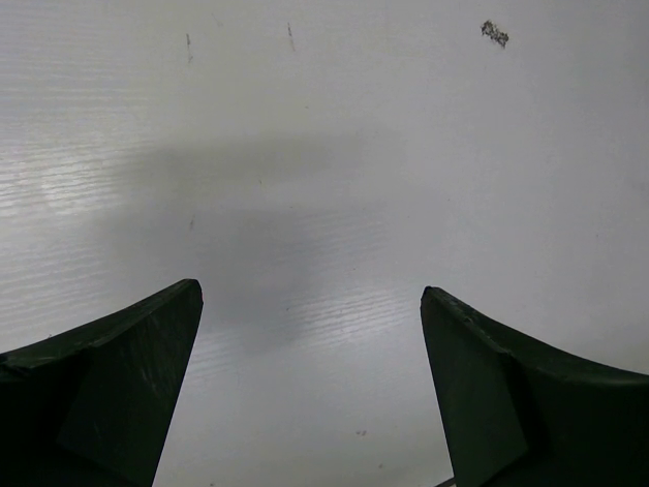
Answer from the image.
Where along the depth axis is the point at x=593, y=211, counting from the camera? 40.2 centimeters
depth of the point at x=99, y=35 21.7 centimeters
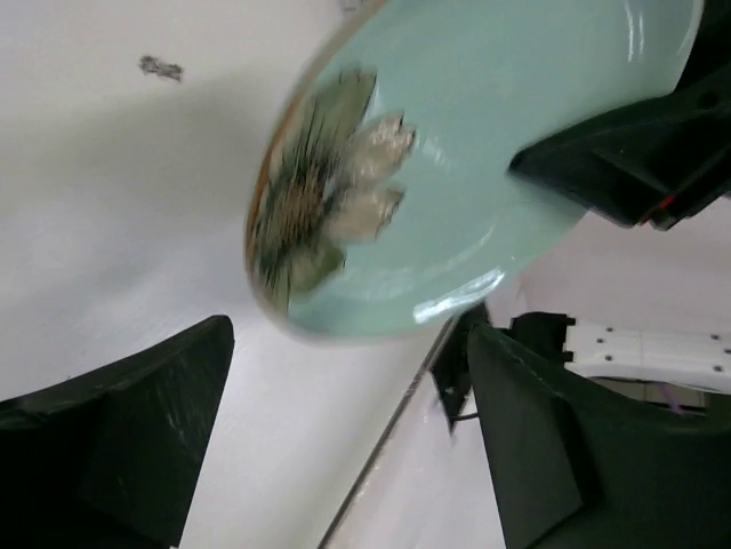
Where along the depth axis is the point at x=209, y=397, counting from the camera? 13.2 centimeters
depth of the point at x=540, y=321 56.3 centimeters
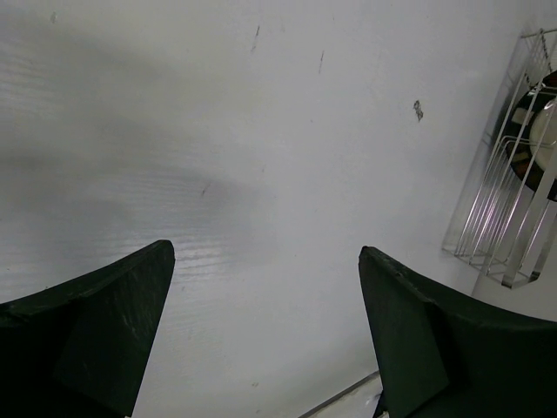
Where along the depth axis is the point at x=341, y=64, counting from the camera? 27.4 centimeters
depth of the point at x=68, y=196 17.0 centimeters
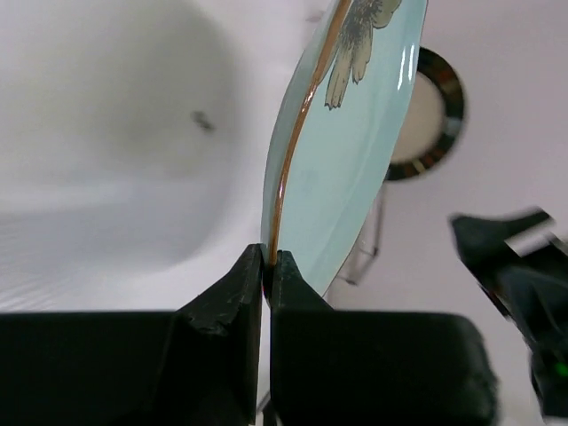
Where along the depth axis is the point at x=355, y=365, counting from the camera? 3.1 centimeters
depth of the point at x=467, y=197 73.8 centimeters
